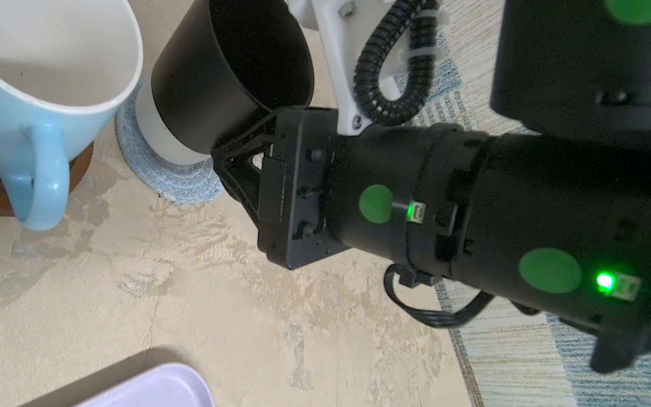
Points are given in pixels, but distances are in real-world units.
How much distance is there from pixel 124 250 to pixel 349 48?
185mm

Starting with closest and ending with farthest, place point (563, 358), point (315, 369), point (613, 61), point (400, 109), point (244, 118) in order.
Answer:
point (613, 61), point (400, 109), point (244, 118), point (315, 369), point (563, 358)

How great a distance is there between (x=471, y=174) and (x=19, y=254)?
0.235 meters

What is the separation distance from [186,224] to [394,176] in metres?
0.186

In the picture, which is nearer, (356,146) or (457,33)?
(356,146)

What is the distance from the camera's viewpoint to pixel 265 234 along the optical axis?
0.177 meters

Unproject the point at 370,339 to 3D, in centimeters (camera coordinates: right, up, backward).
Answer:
(4.6, -14.2, -44.1)

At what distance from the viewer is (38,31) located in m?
0.173

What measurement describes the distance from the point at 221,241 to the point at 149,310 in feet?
0.289

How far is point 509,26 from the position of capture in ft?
0.430

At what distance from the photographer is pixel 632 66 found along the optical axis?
4.60 inches

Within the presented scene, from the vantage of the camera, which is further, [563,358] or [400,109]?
[563,358]

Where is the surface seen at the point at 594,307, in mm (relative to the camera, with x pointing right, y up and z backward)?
(77, -30, -138)

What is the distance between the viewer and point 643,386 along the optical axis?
1.765 feet

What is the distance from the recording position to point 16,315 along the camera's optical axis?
177 millimetres

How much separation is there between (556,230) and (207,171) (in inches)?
9.52

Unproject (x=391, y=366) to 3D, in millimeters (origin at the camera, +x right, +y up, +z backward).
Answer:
(70, -175, -456)

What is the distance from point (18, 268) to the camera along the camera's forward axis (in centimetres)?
18.4

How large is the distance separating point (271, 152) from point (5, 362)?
181mm

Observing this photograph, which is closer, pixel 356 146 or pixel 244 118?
pixel 356 146

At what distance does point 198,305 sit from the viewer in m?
0.276

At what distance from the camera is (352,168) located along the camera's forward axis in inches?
6.97

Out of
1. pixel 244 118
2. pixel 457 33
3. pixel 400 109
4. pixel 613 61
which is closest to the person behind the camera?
pixel 613 61
